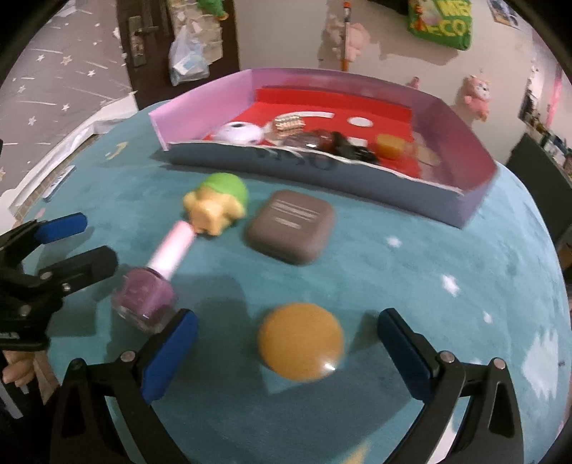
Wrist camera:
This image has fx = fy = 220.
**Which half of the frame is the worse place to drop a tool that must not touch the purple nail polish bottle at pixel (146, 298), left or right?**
Left.

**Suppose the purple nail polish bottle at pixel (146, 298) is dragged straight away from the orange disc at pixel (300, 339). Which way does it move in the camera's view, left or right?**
Left.

